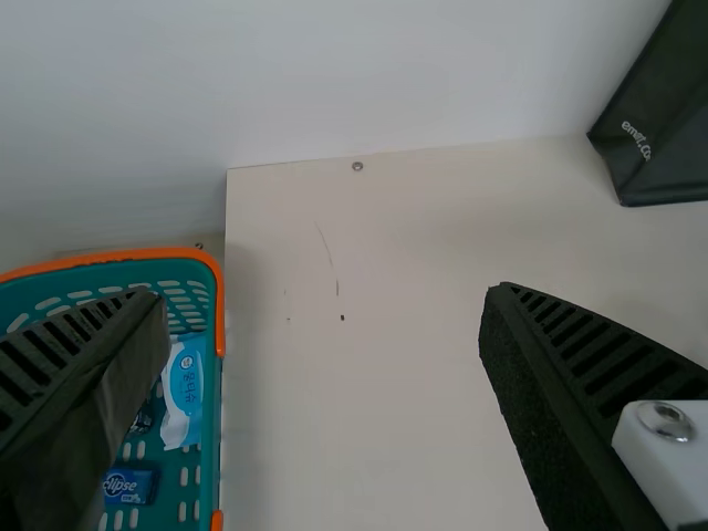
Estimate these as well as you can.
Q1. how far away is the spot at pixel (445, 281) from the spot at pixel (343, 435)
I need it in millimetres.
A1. 196 mm

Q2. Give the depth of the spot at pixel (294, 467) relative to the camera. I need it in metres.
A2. 0.395 m

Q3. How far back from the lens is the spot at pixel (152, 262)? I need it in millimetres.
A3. 461 mm

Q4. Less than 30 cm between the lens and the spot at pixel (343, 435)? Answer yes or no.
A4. No

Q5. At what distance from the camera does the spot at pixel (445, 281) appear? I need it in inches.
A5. 19.0 in

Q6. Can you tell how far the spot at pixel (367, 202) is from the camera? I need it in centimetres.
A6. 53.6 cm

